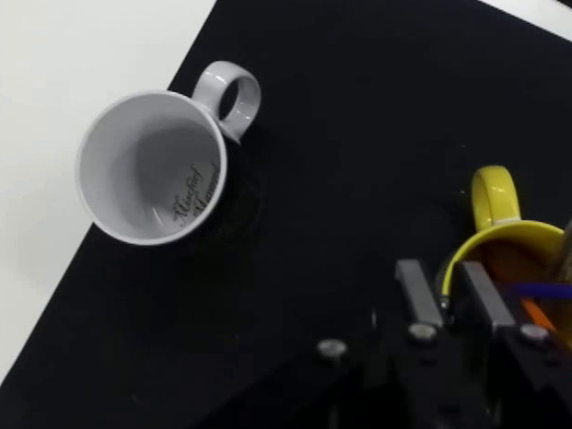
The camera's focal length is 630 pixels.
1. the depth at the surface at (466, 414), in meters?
0.093 m
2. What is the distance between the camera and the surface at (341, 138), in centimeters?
44.2 cm
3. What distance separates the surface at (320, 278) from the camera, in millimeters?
431 mm
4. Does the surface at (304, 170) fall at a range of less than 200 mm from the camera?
no
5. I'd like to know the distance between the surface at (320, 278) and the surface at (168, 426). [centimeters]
14.7 cm
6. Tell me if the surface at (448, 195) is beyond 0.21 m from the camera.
yes
